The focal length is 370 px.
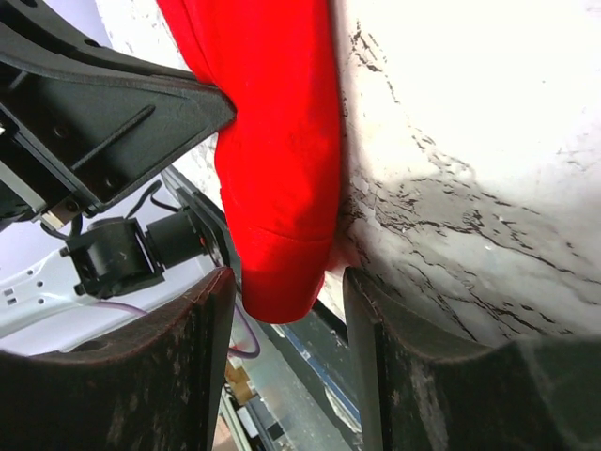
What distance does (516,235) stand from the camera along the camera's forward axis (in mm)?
75

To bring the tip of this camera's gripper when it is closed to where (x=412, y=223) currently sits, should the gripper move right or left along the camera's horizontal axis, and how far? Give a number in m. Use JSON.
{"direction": "right", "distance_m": 0.037}

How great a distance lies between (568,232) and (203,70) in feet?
0.453

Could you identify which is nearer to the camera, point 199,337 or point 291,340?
point 199,337

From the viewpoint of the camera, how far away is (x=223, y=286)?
124 mm

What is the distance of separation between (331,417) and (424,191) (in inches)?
9.98

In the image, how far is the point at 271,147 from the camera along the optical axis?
121 mm

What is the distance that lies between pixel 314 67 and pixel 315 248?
60 millimetres

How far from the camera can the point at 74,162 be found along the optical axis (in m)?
0.169

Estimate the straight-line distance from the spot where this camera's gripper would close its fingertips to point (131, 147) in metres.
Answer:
0.096

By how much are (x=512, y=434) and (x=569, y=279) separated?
0.153 ft

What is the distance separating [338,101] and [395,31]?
31 millimetres

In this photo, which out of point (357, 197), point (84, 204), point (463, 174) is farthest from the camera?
point (84, 204)

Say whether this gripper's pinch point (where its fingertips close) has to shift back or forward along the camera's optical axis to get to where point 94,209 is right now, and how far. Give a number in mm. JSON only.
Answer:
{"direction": "forward", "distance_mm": 31}

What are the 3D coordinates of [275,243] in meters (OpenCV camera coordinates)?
(-0.010, 0.006, 0.132)

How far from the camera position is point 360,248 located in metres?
0.137

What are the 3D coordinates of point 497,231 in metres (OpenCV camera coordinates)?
(0.042, 0.001, 0.079)

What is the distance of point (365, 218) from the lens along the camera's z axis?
12.5 centimetres

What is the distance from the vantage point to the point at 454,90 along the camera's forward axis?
0.074 metres

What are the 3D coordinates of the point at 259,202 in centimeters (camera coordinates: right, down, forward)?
(-1.6, -0.9, 13.1)

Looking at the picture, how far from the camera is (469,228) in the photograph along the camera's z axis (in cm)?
8.6

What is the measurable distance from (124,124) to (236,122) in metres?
0.051

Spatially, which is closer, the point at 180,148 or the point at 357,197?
the point at 357,197

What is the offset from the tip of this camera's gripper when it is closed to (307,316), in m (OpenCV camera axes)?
(0.009, 0.039, 0.098)

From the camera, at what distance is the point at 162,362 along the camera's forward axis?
2.86 inches

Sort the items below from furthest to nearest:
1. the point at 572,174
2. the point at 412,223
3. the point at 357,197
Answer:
the point at 357,197 > the point at 412,223 > the point at 572,174

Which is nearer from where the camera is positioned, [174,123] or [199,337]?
[199,337]
